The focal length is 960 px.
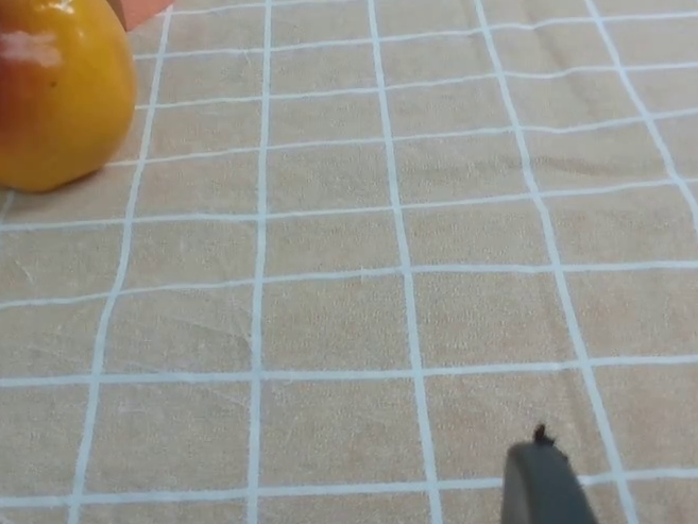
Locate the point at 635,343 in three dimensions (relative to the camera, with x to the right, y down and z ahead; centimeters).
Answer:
(8.2, 2.4, 28.7)

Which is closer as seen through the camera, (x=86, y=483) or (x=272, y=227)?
(x=86, y=483)

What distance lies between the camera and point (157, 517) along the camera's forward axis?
0.250m

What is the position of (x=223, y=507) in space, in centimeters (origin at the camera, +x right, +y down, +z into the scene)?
(-3.3, 6.5, 25.1)

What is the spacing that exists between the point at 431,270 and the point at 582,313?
48mm

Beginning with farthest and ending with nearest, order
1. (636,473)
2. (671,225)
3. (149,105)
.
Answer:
(149,105) → (671,225) → (636,473)

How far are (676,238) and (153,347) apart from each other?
170 mm

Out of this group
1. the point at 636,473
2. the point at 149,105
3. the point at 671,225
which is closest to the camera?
the point at 636,473

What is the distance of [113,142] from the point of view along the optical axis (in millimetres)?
351

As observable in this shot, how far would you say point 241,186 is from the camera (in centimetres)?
35.4

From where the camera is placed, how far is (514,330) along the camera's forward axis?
0.294 metres

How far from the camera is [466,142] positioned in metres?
0.366

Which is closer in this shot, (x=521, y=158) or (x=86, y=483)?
(x=86, y=483)

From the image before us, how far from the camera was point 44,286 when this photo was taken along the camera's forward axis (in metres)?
0.318

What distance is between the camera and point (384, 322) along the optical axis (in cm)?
29.8

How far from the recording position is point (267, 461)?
26.1cm

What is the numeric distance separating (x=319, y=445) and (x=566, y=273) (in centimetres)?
10.1

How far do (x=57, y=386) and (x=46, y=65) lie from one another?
0.358ft

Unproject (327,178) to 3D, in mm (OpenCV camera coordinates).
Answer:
(-8, -31, 354)

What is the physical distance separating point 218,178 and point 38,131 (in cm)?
6.8

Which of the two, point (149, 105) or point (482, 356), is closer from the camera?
point (482, 356)

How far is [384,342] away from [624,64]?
17.8cm

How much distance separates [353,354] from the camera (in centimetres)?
28.9
